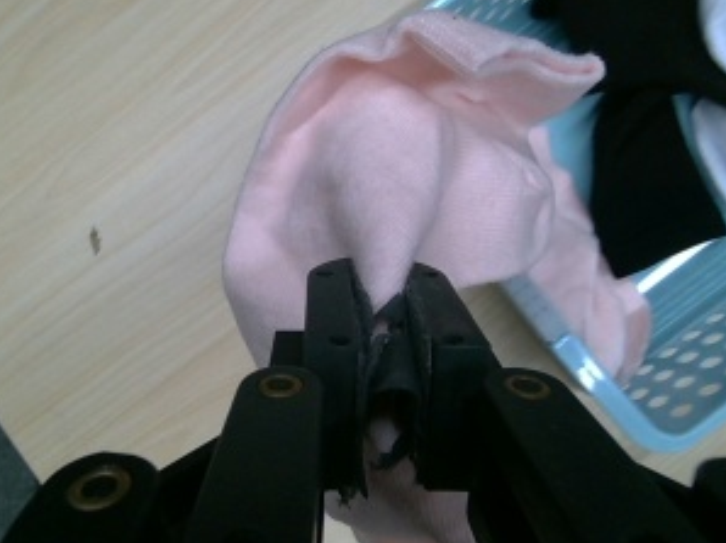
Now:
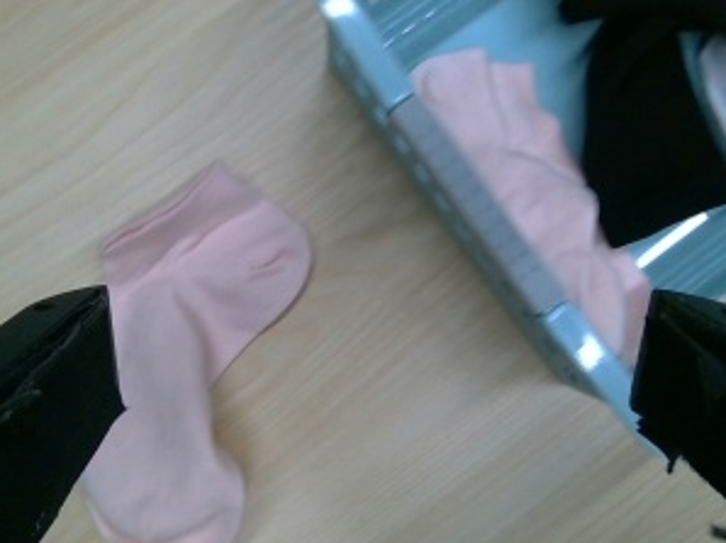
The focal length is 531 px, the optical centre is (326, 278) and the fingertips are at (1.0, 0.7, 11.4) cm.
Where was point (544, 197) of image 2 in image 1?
[556, 242]
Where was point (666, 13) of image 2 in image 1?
[656, 87]
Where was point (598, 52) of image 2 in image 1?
[601, 116]
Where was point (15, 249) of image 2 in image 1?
[136, 289]
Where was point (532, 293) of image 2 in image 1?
[543, 328]
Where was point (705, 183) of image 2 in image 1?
[694, 223]
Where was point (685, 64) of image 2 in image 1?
[679, 121]
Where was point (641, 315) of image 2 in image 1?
[641, 333]
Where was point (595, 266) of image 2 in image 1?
[600, 296]
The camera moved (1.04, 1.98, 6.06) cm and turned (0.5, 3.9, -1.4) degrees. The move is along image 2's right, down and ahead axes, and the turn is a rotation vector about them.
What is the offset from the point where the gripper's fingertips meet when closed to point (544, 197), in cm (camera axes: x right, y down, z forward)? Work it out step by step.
In image 1: (556, 242)
Lens distortion: small
With the camera's turn undone = (556, 242) rotated by (-0.5, -3.9, 1.4) degrees = (515, 253)
Disparity in y = 253 - 197 = 56 px
Pixels from centre = 253 - 278 = -25 px
Depth = (focal length * move down - pixels from centre * move ahead) / disparity = (531 * 1.98 - (-25) * 6.06) / 56 = (1051.38 - (-151.5)) / 56 = 1202.88 / 56 = 21.5 cm
Right of the camera = (x - centre x) * depth / focal length = (544 - 326) * 21.5 / 531 = 8.8 cm
Down from the camera = (y - centre y) * depth / focal length = (197 - 278) * 21.5 / 531 = -3.3 cm
Offset = (right, down, depth) - fingertips = (8.8, -3.3, 21.5) - (1.0, 0.7, 11.4) = (7.8, -4.0, 10.1) cm
Between the fingers? no
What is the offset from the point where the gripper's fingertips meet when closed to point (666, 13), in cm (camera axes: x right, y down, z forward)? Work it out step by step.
In image 1: (656, 87)
Lens distortion: small
With the camera's turn undone = (656, 87) rotated by (-0.5, -3.9, 1.4) degrees = (611, 107)
Disparity in y = 107 - 13 = 94 px
Pixels from centre = 107 - 278 = -171 px
Depth = (focal length * move down - pixels from centre * move ahead) / disparity = (531 * 1.98 - (-171) * 6.06) / 94 = (1051.38 - (-1036.26)) / 94 = 2087.64 / 94 = 22.2 cm
Right of the camera ≈ 14.4 cm
Down from the camera ≈ -11.2 cm
Offset = (right, down, depth) - fingertips = (14.4, -11.2, 22.2) - (1.0, 0.7, 11.4) = (13.4, -11.9, 10.8) cm
Between the fingers? no
